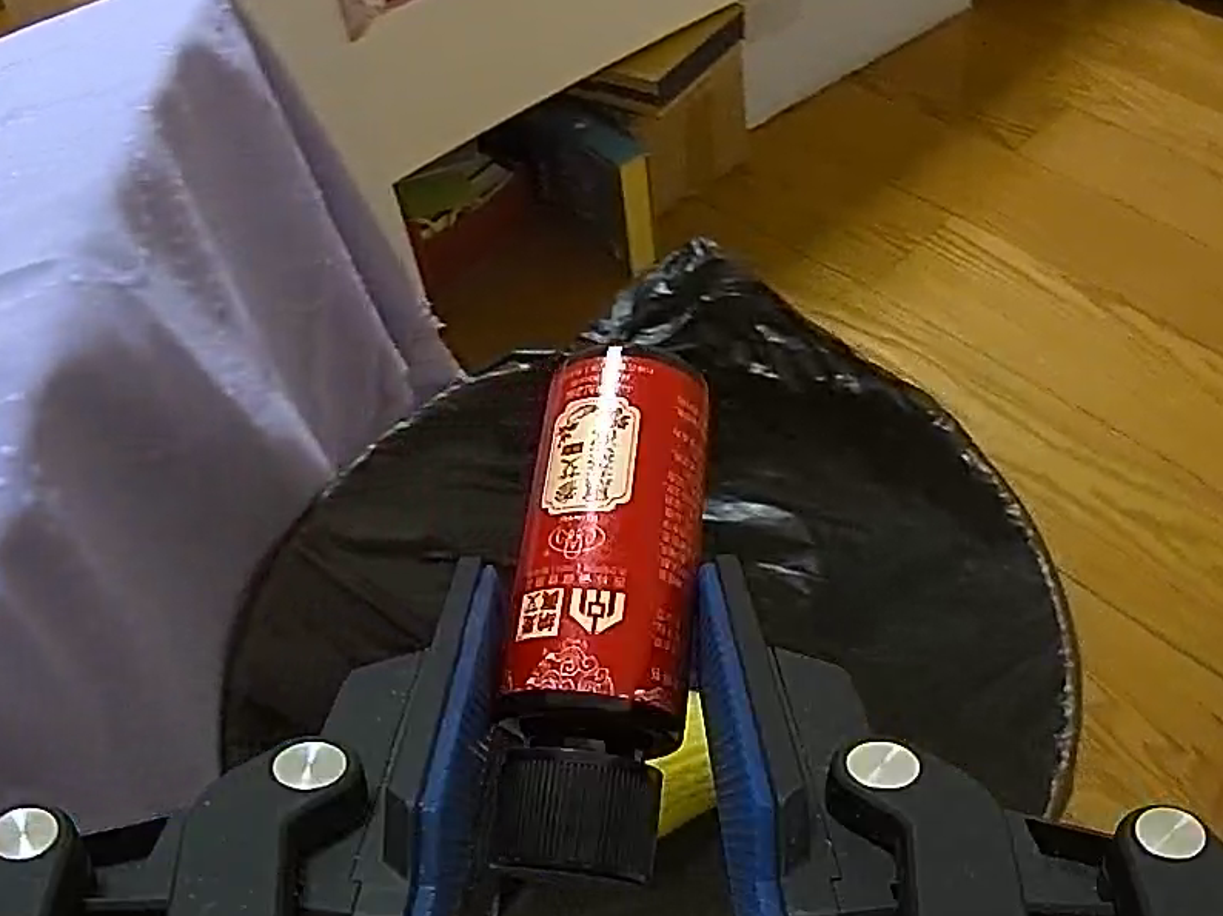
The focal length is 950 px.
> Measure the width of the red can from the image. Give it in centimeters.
2.2 cm
